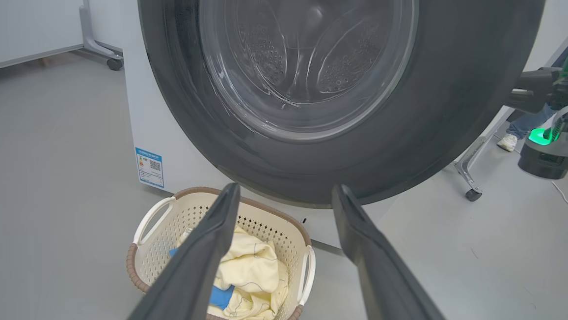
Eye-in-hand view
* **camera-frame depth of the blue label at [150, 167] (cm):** 59.4
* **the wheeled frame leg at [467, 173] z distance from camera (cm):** 116.1
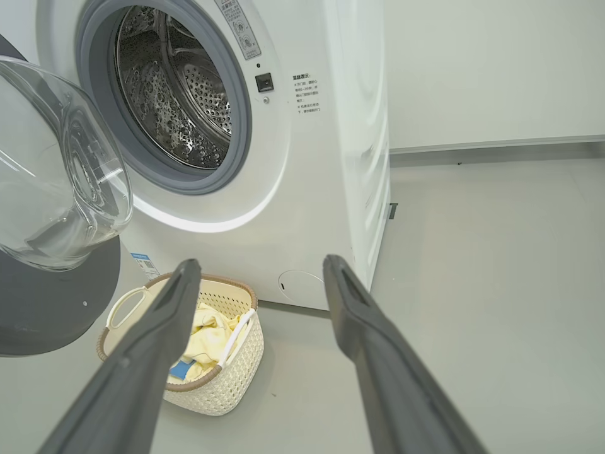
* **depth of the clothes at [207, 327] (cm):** 58.0
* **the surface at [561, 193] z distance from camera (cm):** 91.4
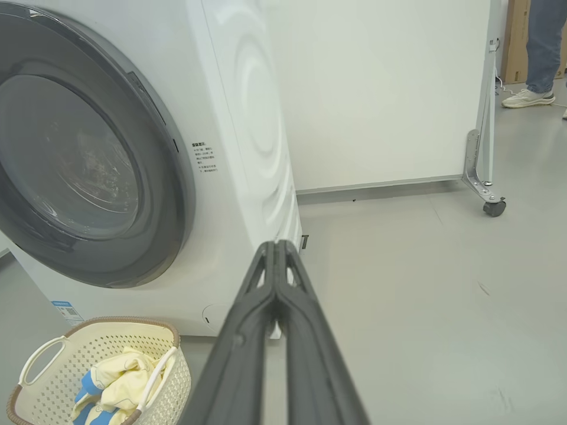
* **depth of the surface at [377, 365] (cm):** 59.7
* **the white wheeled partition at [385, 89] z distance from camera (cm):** 100.6
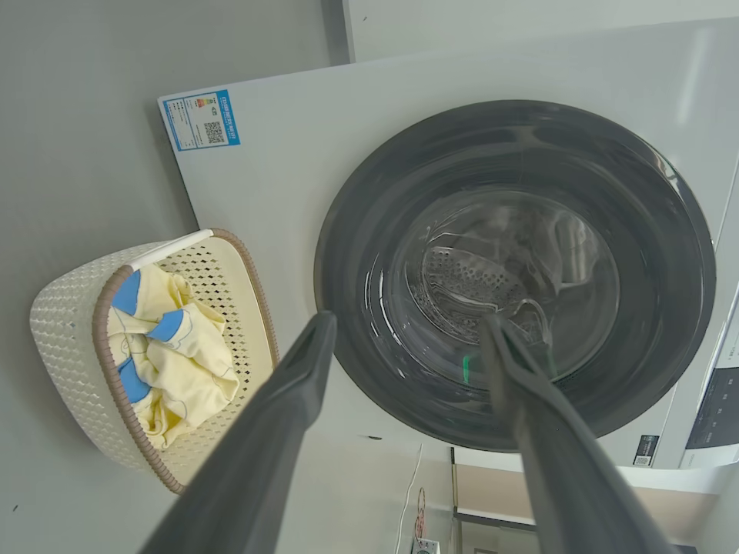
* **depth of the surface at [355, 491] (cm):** 136.9
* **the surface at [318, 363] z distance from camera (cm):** 8.7
